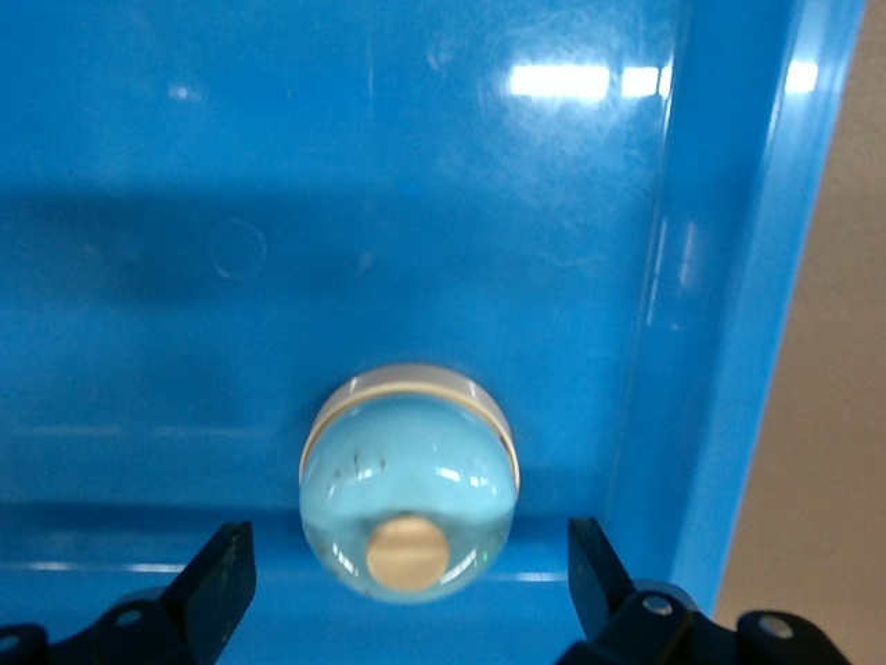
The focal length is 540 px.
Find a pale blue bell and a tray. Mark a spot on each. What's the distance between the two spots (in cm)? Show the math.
Pale blue bell: pixel (411, 480), depth ≈ 12.7 cm
Tray: pixel (417, 166), depth ≈ 14.1 cm
Gap in the image plane ≈ 7.8 cm
Depth gap = 14.1 - 12.7 = 1.4 cm
Straight-line distance = sqrt(gap in the image plane^2 + depth gap^2) = sqrt(7.8^2 + 1.4^2) = 7.9 cm
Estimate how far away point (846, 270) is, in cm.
15.4
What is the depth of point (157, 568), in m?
0.175
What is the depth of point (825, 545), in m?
0.184
